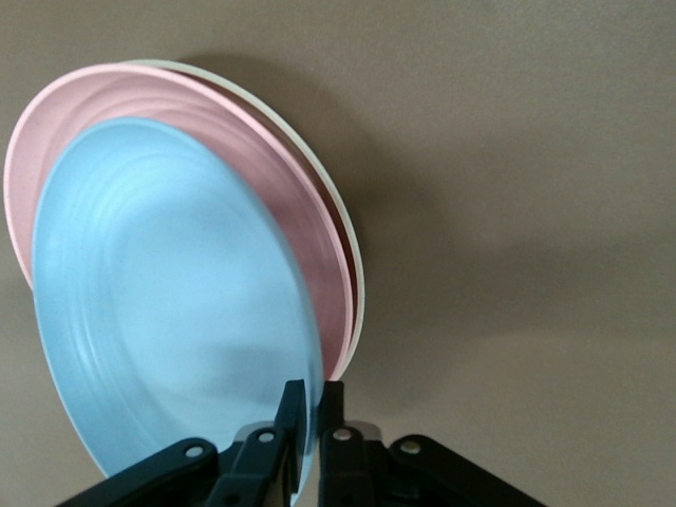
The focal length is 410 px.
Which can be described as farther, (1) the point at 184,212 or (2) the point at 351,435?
(1) the point at 184,212

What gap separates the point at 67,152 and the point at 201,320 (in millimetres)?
93

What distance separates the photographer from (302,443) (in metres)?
0.138

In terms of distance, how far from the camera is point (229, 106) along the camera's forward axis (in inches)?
6.29

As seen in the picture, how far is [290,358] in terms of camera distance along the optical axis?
0.179 meters

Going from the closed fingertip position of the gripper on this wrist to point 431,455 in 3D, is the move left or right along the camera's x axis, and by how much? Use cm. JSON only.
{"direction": "right", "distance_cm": 3.4}

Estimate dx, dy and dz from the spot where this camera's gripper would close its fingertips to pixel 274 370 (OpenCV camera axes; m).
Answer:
(-0.019, -0.007, 0.022)

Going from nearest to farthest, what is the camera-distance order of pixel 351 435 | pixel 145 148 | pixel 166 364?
pixel 351 435 → pixel 145 148 → pixel 166 364

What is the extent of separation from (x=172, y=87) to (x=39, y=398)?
12.06 inches

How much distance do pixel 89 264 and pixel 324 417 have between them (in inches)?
6.08

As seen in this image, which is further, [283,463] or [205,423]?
[205,423]

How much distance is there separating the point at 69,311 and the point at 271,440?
0.164 m

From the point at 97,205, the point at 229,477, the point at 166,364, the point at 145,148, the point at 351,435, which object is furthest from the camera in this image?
the point at 166,364

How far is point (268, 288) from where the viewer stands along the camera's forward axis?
0.576 feet

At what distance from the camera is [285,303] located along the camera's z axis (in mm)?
173

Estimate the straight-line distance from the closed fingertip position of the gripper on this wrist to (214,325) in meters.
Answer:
0.064

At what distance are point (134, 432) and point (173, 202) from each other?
5.11 inches

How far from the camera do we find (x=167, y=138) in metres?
0.160

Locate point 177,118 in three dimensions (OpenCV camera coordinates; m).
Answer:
(-0.070, -0.059, 0.175)

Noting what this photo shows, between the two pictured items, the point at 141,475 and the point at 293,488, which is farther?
the point at 293,488

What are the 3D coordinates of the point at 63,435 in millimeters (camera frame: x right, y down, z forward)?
(-230, 150, 337)

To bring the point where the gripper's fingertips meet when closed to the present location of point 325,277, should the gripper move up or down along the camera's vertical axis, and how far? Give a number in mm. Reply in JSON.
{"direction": "up", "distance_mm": 50}

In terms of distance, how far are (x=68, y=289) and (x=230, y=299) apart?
0.320 ft

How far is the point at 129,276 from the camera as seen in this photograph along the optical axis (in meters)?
0.207

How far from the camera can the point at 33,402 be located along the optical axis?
13.24 inches

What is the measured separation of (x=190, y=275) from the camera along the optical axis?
19.2 cm

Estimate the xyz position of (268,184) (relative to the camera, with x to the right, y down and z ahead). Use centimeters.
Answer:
(-3.1, -3.0, 17.4)
